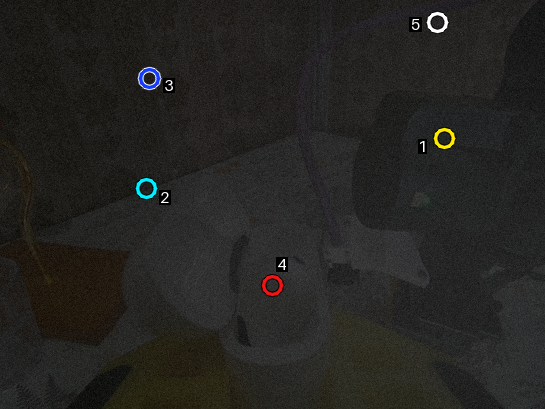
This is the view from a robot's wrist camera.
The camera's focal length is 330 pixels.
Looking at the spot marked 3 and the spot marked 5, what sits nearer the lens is the spot marked 3.
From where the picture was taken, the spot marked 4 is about 6.6 cm away.
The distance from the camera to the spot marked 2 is 62.8 cm.
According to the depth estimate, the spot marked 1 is 14.7 cm from the camera.
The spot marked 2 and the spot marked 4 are 61.4 cm apart.
